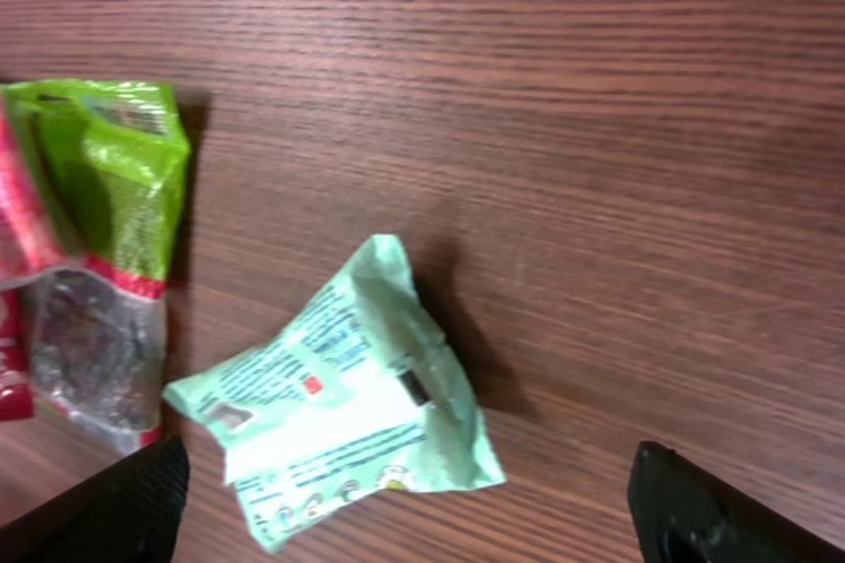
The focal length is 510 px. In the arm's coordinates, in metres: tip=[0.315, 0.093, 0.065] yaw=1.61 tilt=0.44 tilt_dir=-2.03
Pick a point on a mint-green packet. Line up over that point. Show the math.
Mint-green packet: pixel (338, 410)
Going straight down, the gripper lands at: (502, 337)
Error right in the picture ~ -0.045 m
Error up in the picture ~ -0.021 m
Picture right, in the arm's axes = (cos(yaw), sin(yaw)) = (cos(1.61), sin(1.61)) = (-0.039, 0.999)
Picture up, in the arm's axes = (-sin(yaw), cos(yaw)) = (-0.999, -0.039)
Move = error right * picture right + error up * picture up = -0.045 * (-0.039, 0.999) + (-0.021) * (-0.999, -0.039) = (0.023, -0.044) m
New position = tip + move = (0.315, 0.093) + (0.023, -0.044) = (0.338, 0.049) m
Distance to move = sqrt(0.023**2 + (-0.044)**2) = 0.050 m
Lined up before the move (within 0.02 m)? 0.050 >= 0.02, so no
